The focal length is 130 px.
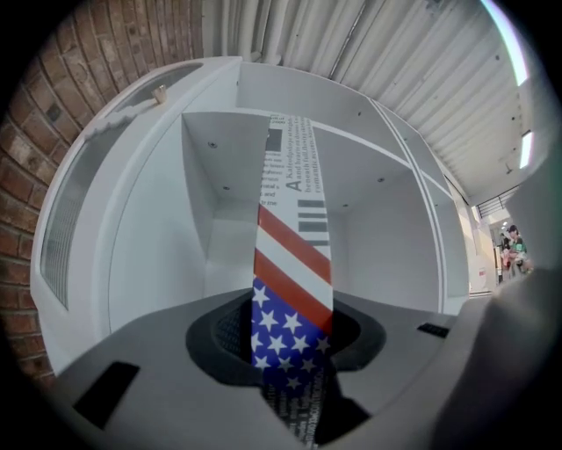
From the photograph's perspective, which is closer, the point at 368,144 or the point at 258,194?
the point at 368,144

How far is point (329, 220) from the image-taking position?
1.245 ft

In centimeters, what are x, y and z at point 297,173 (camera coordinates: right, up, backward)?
(1.1, 3.8, -9.6)

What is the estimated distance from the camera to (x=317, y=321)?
0.06 m

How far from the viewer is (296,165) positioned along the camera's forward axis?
99 mm

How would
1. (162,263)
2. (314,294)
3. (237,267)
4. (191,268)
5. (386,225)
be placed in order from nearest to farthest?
1. (314,294)
2. (162,263)
3. (191,268)
4. (386,225)
5. (237,267)

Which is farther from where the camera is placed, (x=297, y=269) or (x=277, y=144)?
(x=277, y=144)

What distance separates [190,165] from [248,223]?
0.19 m

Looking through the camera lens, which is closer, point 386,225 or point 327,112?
point 386,225

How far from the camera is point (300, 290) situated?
6.9cm

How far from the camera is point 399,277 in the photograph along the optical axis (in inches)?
7.47

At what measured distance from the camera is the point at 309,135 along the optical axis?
4.31 inches

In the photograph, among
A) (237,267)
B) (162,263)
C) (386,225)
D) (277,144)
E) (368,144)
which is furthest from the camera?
(237,267)

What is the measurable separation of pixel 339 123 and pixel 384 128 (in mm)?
189

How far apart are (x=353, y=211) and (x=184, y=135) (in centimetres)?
40.6

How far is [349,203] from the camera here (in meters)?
0.33

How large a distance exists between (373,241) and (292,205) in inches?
11.04

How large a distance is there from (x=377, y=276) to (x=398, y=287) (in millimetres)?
58

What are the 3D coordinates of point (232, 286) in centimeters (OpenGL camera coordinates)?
(-11.7, -14.7, -28.3)

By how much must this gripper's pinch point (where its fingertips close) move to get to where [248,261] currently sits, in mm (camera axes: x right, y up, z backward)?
(-91, -36, -198)

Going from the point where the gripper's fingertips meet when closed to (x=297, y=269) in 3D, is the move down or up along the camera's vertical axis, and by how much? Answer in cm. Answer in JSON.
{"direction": "up", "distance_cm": 2.8}

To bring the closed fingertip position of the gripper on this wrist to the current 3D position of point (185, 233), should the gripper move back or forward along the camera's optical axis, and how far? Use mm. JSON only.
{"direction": "forward", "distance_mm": 79}

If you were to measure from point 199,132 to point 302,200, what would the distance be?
0.607 feet

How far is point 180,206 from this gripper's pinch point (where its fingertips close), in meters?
0.19

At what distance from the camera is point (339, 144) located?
6.56 inches

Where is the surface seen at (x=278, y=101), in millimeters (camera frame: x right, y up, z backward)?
(-11, 388, -330)

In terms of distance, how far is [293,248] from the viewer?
0.251ft
